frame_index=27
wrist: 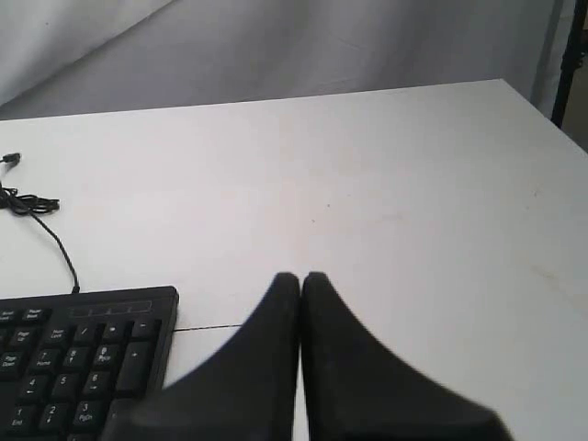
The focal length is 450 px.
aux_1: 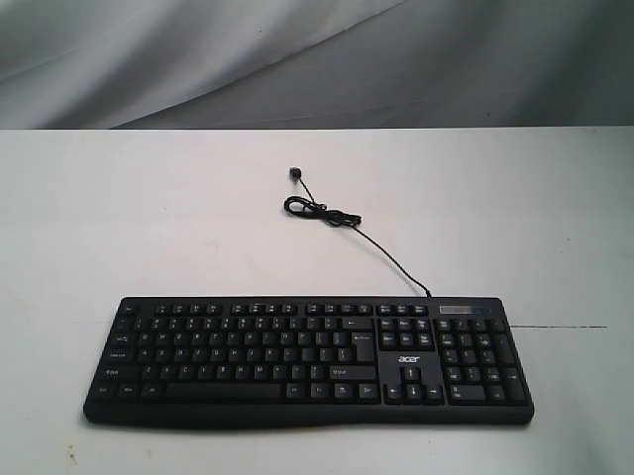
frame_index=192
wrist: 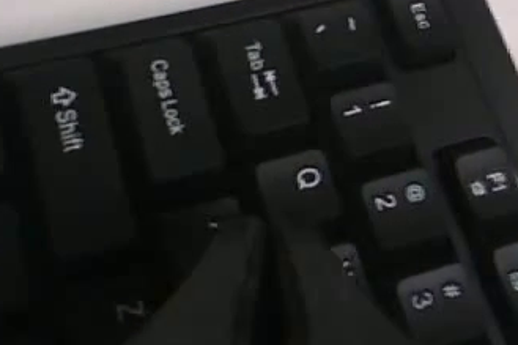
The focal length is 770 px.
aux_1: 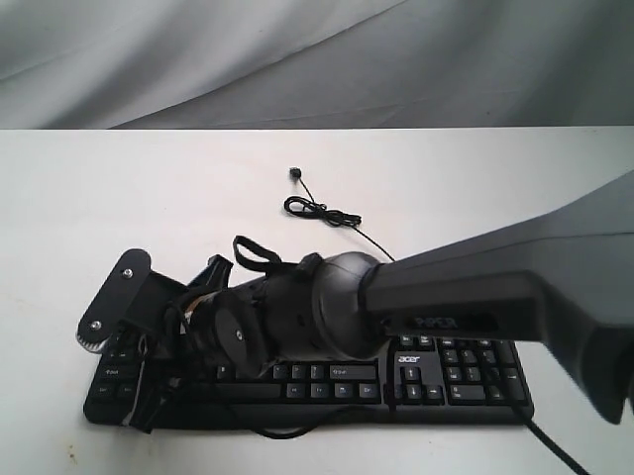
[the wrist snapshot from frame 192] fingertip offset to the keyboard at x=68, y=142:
Left by 35 millimetres; up by 15 millimetres; forward by 29 millimetres.
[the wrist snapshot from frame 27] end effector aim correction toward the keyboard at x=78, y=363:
Left by 134 millimetres; down by 121 millimetres.
